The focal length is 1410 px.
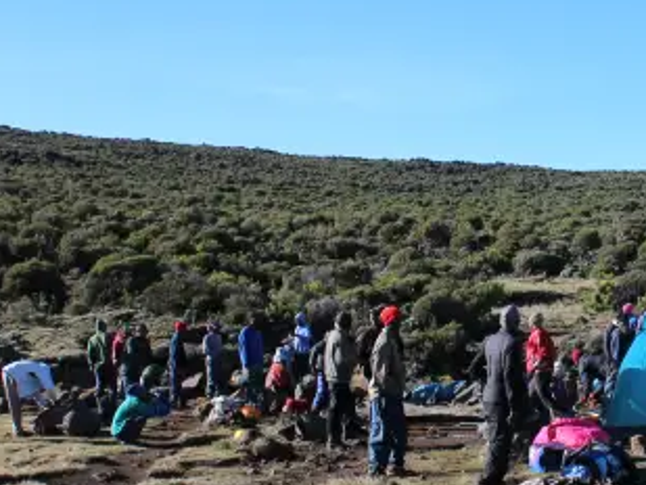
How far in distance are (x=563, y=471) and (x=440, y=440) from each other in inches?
171

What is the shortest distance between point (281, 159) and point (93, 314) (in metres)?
38.9

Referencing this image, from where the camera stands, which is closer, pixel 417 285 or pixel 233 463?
pixel 233 463

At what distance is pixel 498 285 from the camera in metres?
30.7

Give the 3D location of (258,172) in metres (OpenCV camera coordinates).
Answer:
(-2.67, -3.03, 62.18)

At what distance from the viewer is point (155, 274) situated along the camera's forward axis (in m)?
33.0

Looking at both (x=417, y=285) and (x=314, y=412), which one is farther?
(x=417, y=285)

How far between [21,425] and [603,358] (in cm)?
741

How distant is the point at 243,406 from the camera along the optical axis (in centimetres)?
1815

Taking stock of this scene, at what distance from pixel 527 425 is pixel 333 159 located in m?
56.9

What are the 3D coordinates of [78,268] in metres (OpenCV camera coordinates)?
(-5.61, 0.59, 34.96)

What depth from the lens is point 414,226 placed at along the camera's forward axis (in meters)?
43.1

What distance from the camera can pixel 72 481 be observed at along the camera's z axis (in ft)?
46.6

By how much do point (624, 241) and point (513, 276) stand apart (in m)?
4.50

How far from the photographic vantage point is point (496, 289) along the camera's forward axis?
2909cm

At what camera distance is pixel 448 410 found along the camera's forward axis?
18.4m

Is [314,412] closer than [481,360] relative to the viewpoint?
Yes

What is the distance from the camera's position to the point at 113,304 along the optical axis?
31387mm

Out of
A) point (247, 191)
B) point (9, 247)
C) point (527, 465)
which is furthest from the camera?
point (247, 191)

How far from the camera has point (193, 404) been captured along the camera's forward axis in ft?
68.4

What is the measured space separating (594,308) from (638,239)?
1067cm

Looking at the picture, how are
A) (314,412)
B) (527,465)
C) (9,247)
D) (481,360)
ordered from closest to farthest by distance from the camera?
(527,465), (314,412), (481,360), (9,247)

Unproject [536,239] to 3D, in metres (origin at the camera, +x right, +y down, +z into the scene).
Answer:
(6.11, -0.07, 40.30)
